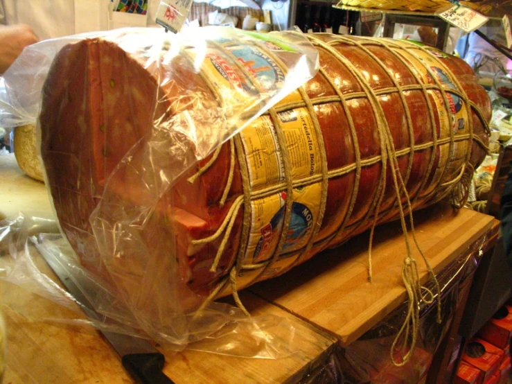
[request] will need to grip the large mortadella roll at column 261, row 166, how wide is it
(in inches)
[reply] 13.7 in
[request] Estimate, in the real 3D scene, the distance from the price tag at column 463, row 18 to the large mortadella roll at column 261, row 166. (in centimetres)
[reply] 72.9 cm
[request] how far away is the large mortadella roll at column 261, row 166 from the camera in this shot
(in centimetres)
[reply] 98.2 cm
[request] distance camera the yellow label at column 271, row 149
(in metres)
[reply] 0.993 m
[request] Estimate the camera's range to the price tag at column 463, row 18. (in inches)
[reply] 58.0 in
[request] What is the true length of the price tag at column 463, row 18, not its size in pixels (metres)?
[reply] 0.101 m
